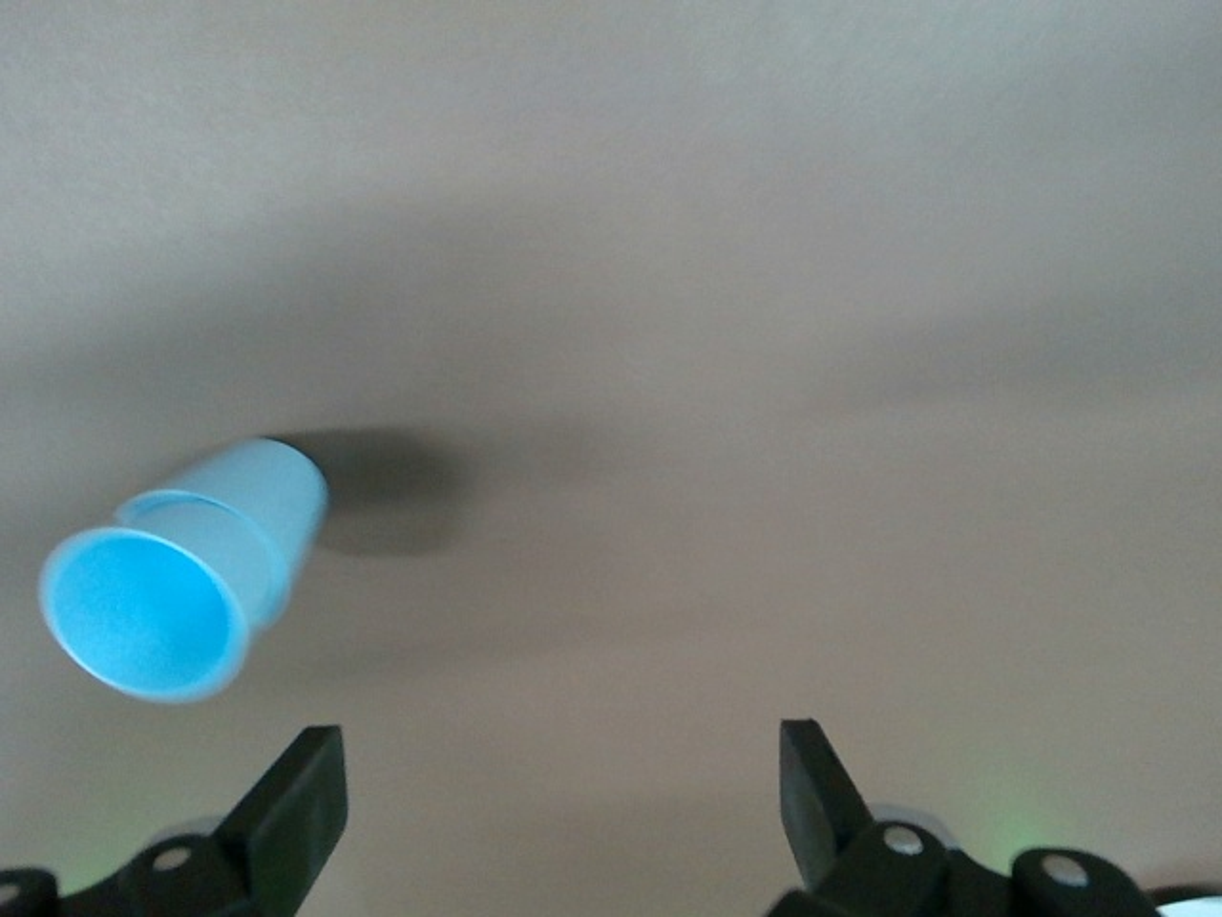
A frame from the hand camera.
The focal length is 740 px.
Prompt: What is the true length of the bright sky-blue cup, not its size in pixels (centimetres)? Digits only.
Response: 13.0

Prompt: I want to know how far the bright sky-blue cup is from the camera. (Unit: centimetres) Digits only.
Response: 31.2

